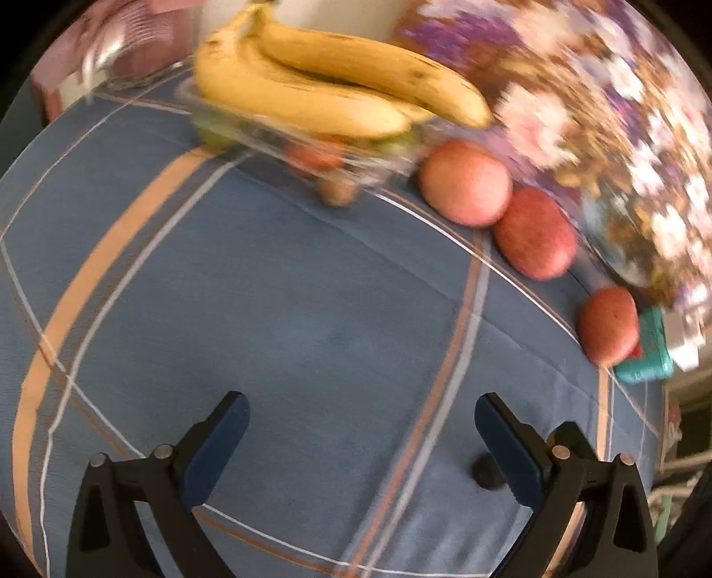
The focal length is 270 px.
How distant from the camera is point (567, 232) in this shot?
0.169m

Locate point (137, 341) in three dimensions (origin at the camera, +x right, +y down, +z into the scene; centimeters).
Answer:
(-11.8, 1.6, 10.9)

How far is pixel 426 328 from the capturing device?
160 millimetres

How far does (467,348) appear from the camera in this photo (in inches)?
6.44

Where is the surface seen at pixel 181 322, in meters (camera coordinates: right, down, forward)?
(-0.093, 0.005, 0.121)

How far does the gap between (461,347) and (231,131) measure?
0.207 m

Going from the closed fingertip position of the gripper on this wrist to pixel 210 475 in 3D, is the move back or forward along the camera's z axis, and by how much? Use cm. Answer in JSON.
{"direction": "back", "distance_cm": 6.5}

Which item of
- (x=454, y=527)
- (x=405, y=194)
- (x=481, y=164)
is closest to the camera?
(x=454, y=527)

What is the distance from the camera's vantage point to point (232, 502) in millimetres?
98

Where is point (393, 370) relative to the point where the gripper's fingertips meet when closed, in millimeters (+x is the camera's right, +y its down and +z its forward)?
(19, -3, 15)

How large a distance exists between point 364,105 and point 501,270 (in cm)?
16.0

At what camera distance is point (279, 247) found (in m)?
0.151

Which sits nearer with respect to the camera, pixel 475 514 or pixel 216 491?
pixel 216 491

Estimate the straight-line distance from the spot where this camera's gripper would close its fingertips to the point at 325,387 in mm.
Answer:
17

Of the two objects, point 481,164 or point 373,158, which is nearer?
point 373,158

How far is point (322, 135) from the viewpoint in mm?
132

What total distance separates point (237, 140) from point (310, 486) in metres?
0.209

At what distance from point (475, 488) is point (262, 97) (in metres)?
0.267

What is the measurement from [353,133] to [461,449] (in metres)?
0.195

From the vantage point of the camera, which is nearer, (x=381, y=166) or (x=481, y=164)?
(x=381, y=166)

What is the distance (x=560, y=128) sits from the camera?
14.8 cm

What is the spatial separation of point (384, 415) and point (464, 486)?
0.073 meters

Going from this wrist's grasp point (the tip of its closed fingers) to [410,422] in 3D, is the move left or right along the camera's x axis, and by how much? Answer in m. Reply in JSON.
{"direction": "right", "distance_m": 0.027}

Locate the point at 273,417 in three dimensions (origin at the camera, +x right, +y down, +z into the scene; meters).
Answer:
(-0.041, 0.051, 0.120)

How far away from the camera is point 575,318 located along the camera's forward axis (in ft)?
0.718

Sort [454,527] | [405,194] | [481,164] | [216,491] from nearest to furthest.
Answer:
1. [216,491]
2. [454,527]
3. [481,164]
4. [405,194]

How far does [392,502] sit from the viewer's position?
12.0cm
